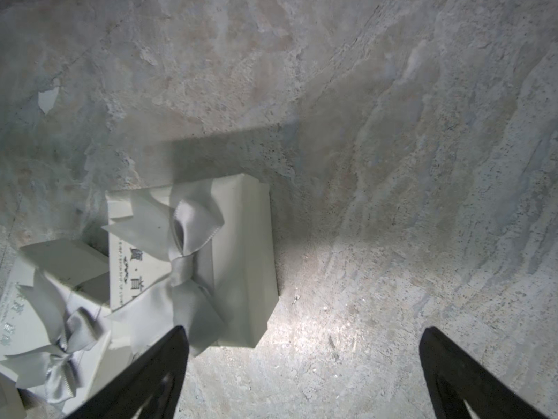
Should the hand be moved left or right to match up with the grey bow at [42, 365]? Left.
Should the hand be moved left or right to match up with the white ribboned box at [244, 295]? Left.
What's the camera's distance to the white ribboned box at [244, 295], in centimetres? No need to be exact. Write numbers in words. Eleven centimetres.
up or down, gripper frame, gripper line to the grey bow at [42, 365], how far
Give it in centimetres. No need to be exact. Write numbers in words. Down by five centimetres.
